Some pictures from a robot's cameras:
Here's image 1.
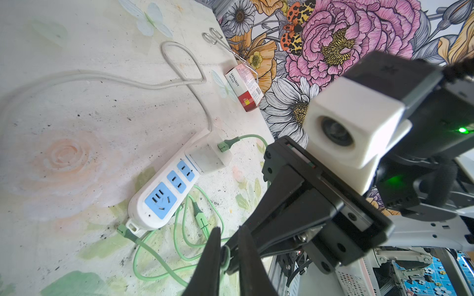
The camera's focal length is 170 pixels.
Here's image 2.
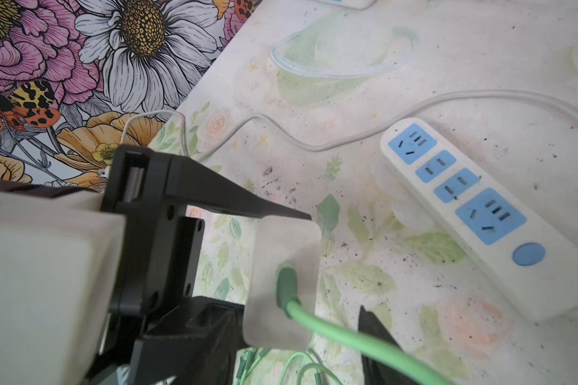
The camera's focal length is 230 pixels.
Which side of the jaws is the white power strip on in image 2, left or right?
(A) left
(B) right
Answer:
B
